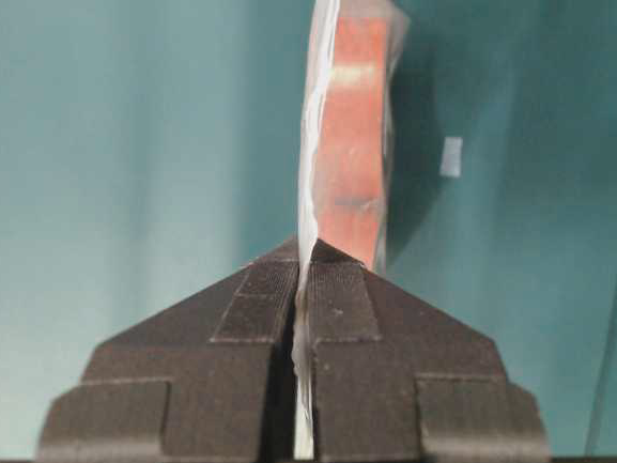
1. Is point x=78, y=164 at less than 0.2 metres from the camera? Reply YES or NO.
NO
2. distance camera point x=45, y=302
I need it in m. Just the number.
0.362
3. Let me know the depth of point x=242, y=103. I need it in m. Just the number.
0.330
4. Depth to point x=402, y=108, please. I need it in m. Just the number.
0.327
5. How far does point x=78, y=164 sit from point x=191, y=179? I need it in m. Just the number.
0.056
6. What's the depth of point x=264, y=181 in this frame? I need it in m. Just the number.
0.339
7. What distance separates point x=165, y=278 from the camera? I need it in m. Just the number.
0.354
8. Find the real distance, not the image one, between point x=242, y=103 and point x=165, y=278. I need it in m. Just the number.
0.098
